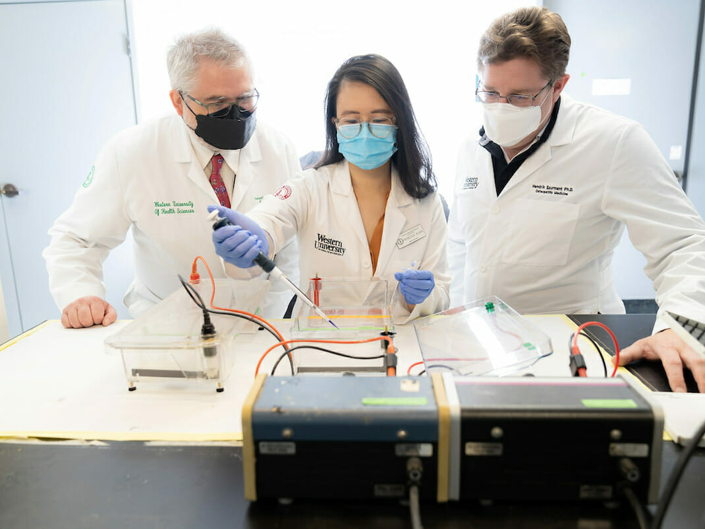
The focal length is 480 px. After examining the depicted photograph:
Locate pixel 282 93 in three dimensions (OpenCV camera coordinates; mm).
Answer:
(-500, -1222, 3446)

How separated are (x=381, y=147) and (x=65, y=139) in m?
2.84

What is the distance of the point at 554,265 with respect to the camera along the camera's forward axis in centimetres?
164

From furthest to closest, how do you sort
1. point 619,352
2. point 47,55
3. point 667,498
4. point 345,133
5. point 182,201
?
1. point 47,55
2. point 182,201
3. point 345,133
4. point 619,352
5. point 667,498

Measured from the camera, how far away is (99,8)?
10.5 ft

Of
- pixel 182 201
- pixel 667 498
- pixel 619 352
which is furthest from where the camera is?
pixel 182 201

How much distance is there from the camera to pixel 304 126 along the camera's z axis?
350cm

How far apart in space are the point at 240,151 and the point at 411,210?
700mm

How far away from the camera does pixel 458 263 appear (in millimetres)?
2018

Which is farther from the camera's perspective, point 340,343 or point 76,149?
point 76,149

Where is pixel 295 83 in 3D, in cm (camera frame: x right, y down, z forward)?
(-41, -129, 343)

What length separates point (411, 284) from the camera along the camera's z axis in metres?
1.33

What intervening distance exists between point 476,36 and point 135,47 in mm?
2351

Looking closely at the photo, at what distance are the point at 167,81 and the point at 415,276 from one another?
2.95m

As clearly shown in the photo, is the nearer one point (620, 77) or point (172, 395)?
point (172, 395)

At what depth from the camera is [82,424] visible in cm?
90

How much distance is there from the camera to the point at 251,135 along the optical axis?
175cm

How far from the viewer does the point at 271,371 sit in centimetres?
110

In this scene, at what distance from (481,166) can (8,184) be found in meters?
3.28

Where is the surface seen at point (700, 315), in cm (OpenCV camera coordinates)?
(85, 12, 117)

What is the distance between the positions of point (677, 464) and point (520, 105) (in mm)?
1169

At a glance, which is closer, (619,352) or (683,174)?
(619,352)

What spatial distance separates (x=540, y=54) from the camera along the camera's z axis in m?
1.42
